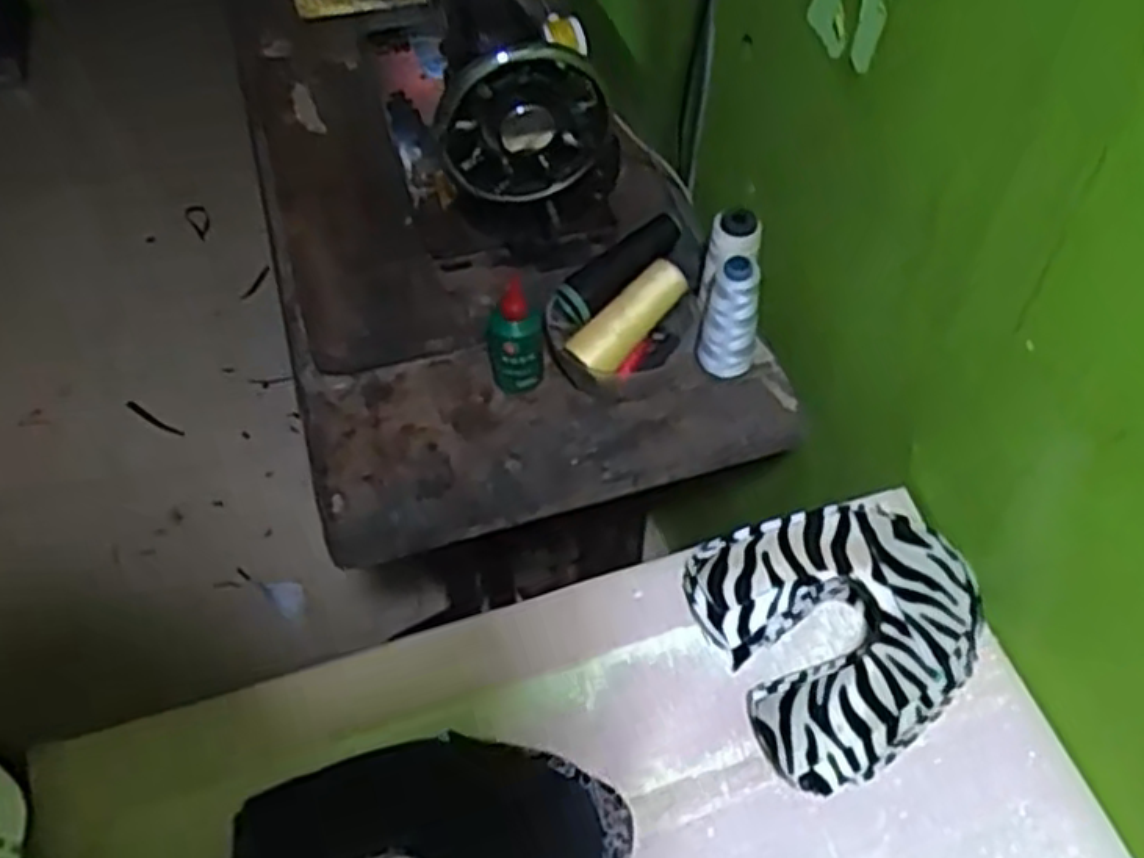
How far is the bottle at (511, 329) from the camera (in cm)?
80.1
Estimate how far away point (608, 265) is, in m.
0.810
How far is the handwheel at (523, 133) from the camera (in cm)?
78.7
